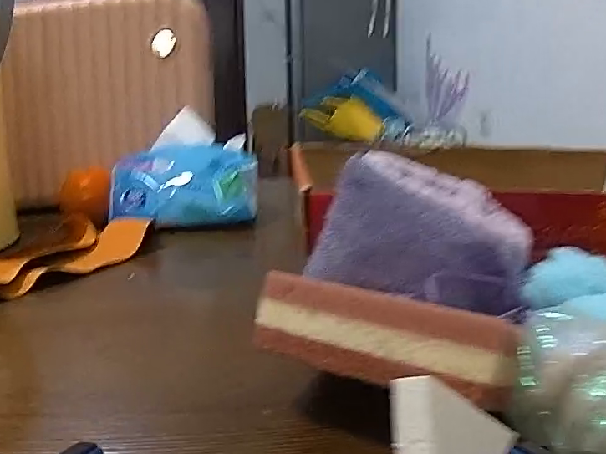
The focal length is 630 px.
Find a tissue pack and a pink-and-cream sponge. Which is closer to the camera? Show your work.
Tissue pack: at (185, 183), depth ≈ 54.5 cm
Pink-and-cream sponge: at (382, 339), depth ≈ 22.3 cm
Depths: 22.3 < 54.5
Closer to the camera: pink-and-cream sponge
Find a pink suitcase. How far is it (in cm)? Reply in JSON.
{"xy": [117, 89], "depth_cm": 61.9}
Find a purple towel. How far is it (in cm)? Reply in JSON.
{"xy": [414, 237], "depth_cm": 27.5}
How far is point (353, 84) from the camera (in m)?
2.829
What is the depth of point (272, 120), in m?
4.377
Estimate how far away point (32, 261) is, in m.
0.470
